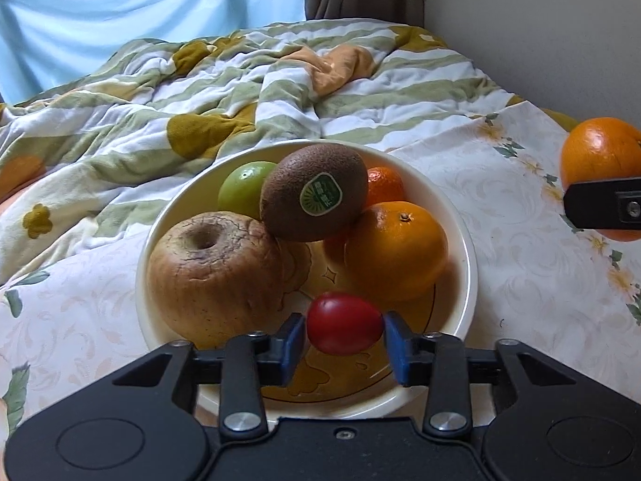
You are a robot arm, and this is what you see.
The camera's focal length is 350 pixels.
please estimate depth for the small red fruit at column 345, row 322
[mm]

Somewhere near 134 mm.

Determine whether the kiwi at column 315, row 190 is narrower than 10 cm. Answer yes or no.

yes

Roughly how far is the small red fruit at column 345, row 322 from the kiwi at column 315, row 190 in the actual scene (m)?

Somewhere around 0.06 m.

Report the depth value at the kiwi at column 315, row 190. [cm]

Somewhere near 16 cm.

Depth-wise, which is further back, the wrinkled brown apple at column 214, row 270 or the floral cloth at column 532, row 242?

The floral cloth is farther.

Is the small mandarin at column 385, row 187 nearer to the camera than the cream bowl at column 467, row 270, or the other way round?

The cream bowl is the nearer one.

